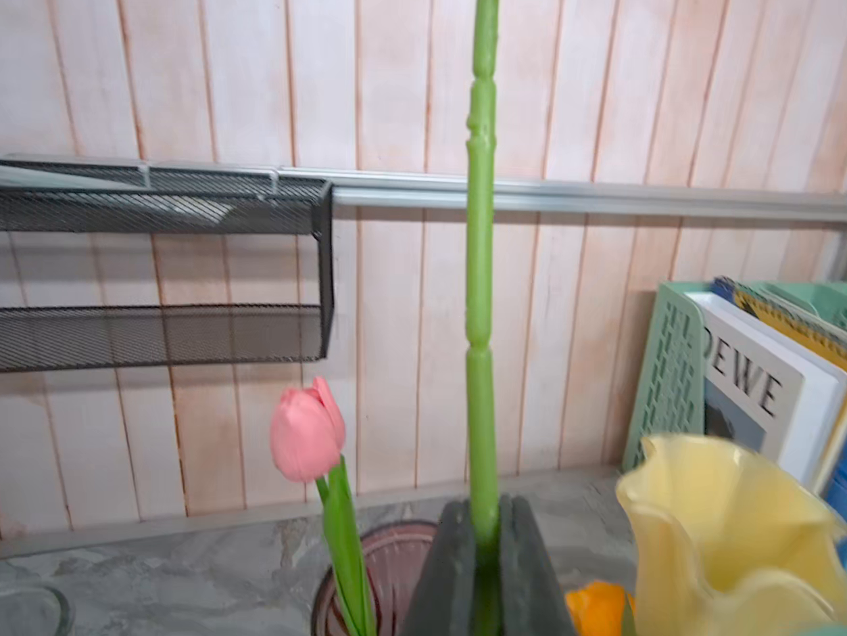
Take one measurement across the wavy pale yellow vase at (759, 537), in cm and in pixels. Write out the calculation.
True size ≈ 13.7 cm
Edges: (638, 555), (845, 525)
Size in the image = sqrt((845 - 638)^2 + (555 - 525)^2) = 209 px
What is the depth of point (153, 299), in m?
0.486
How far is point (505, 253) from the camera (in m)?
0.568
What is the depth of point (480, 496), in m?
0.088
